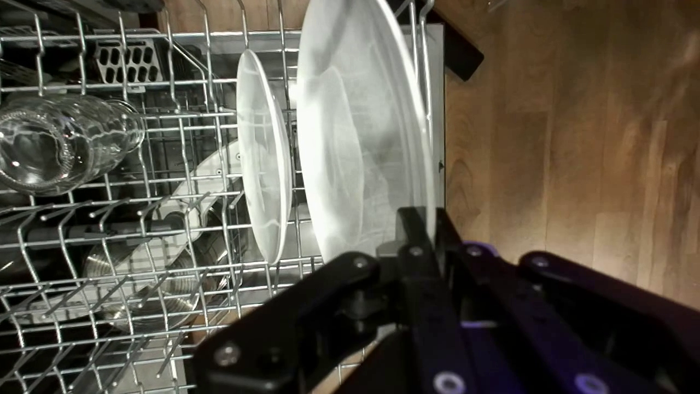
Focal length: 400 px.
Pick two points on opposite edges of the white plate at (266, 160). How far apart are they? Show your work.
Actual size ≈ 17.8 cm
Edge pixels: (254, 53), (276, 262)
Apparent size = √((276 − 254)² + (262 − 53)²) = 210 px
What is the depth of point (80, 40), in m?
0.43
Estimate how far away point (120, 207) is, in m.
0.47
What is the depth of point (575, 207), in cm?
116.1
